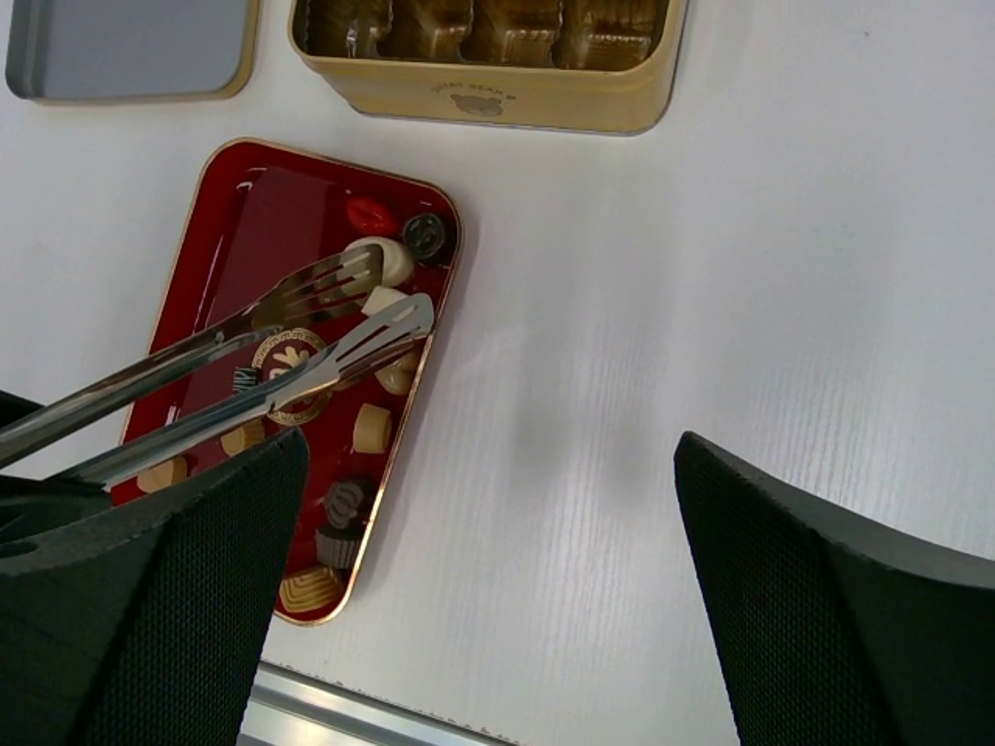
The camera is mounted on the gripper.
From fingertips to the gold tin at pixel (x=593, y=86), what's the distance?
0.182 metres away.

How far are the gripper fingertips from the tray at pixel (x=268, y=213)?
approx 0.268 metres

